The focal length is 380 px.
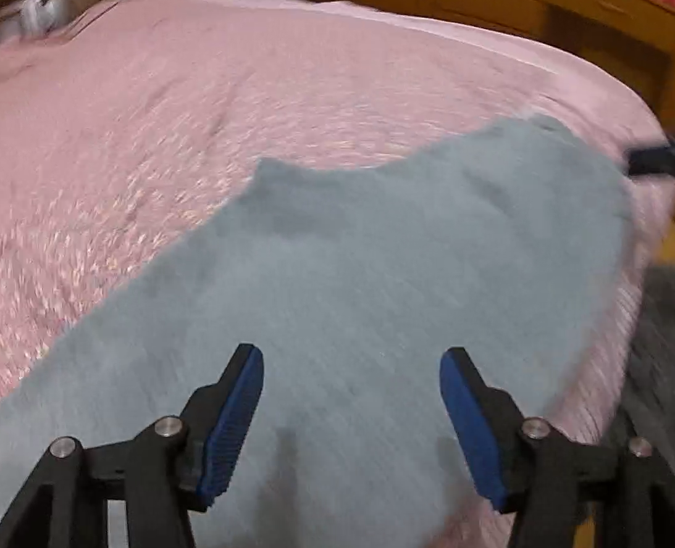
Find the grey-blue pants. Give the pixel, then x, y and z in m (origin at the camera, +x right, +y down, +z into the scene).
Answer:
[341, 303], at (0.002, 0.014, 0.177)

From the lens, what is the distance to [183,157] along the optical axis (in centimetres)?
27.4

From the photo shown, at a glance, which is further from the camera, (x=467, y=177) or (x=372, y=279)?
(x=467, y=177)

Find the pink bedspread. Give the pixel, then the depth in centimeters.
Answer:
[118, 124], 32.5 centimeters

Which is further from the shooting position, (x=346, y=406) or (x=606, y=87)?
(x=606, y=87)

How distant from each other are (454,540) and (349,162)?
0.794 feet

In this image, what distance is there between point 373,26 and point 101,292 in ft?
2.039

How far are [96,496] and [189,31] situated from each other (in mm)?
805

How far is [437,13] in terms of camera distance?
1.402 meters

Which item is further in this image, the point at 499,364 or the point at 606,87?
the point at 606,87

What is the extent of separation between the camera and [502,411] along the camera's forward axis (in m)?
0.082

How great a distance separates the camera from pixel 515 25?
122.1 centimetres

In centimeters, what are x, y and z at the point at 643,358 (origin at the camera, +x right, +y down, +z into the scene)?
(23.6, 7.0, 22.1)

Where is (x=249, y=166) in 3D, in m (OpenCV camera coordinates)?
(-0.063, -0.076, 0.261)

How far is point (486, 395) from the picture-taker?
89 mm

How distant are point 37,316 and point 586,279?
321 millimetres

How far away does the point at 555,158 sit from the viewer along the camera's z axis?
261mm

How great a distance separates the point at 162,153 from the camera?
0.919 feet

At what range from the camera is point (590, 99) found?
39.7cm
